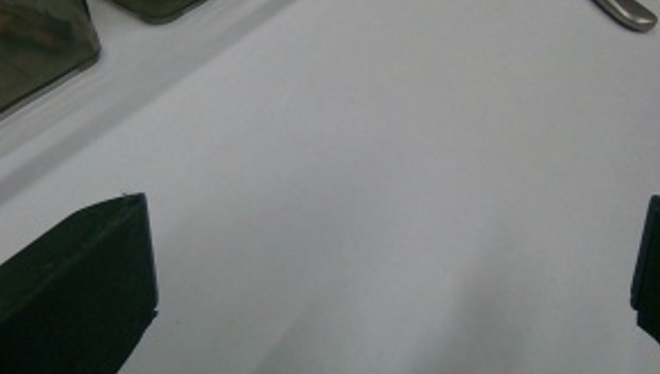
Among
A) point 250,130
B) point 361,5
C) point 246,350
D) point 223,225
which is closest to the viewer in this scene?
point 246,350

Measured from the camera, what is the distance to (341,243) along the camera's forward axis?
15.4 centimetres

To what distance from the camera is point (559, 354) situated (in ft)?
0.448

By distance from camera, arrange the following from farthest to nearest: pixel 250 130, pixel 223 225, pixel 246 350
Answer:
pixel 250 130
pixel 223 225
pixel 246 350

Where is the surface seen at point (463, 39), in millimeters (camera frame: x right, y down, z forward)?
(62, -68, 223)

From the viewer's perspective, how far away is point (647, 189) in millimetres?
176

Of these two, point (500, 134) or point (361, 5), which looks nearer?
point (500, 134)

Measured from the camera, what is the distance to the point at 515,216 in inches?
6.48

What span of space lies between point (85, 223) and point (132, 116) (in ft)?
0.381

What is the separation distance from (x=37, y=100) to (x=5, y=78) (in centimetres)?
1.4

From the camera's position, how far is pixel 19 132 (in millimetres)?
173

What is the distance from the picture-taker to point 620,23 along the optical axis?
0.239m

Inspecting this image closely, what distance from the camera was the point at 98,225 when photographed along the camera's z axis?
7.3 centimetres

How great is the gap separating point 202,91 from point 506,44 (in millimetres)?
137

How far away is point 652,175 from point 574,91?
0.156 feet

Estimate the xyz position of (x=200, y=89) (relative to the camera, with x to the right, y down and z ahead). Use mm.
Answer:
(-50, -38, 191)

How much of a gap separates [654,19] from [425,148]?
153 millimetres

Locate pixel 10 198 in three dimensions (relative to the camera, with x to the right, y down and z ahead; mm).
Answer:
(-99, 4, 156)

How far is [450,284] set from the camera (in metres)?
0.148

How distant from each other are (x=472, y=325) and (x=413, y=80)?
10.5 centimetres

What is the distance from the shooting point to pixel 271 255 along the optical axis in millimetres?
150

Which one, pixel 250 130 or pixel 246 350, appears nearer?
pixel 246 350

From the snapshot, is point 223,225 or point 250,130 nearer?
point 223,225
